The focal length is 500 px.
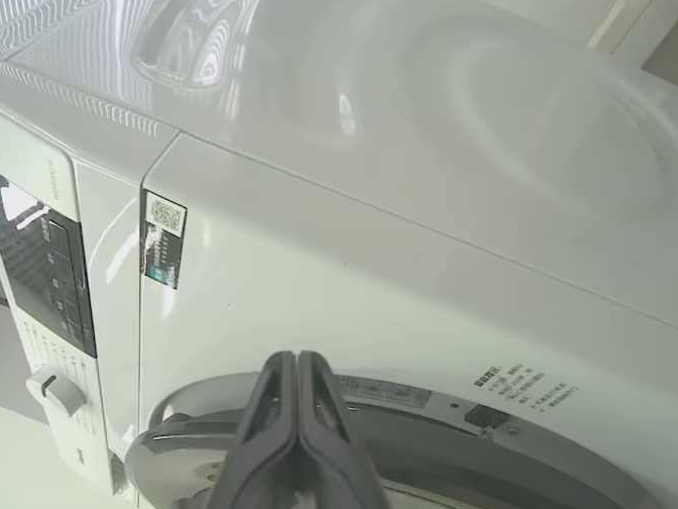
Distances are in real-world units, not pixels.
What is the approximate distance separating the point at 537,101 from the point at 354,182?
20.7 centimetres

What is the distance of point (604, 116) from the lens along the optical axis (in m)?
0.42

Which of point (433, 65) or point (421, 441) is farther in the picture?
point (433, 65)

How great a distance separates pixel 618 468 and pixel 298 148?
25.2 centimetres

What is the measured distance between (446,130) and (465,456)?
0.654 feet

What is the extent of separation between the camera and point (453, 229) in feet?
0.87

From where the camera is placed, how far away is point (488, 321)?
238 mm

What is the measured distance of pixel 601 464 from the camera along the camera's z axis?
0.28 metres

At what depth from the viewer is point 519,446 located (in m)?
0.27

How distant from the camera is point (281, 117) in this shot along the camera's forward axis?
0.29 m

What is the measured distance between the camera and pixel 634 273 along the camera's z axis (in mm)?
282

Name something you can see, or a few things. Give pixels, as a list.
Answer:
- dark control panel (38,257)
- white knob (55,391)

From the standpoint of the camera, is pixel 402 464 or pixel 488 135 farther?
pixel 488 135

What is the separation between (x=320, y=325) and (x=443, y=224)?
0.08m

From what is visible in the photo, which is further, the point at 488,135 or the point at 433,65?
the point at 433,65

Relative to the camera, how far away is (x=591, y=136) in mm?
389

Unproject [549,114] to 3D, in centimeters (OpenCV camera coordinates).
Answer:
(15.1, -10.0, 39.6)

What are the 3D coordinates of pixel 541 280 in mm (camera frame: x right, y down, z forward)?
(99, 14, 258)
